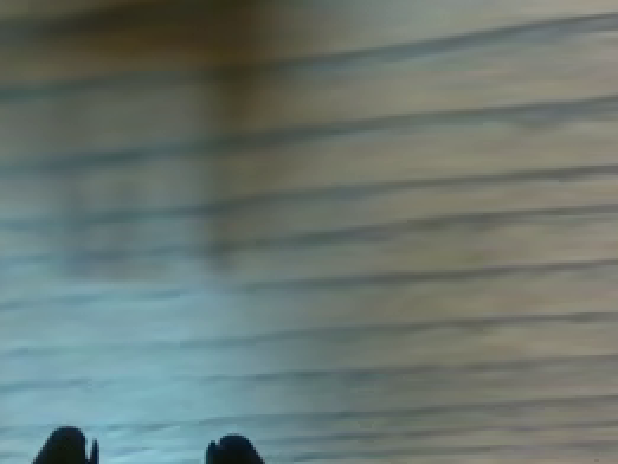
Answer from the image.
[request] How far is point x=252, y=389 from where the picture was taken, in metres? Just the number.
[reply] 0.125
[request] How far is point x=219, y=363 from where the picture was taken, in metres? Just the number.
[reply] 0.121
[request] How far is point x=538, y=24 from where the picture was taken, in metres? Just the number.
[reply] 0.104
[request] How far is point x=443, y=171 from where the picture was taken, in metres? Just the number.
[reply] 0.112
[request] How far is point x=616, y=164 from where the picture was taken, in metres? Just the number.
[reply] 0.116
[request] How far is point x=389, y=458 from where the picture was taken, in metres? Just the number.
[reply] 0.136
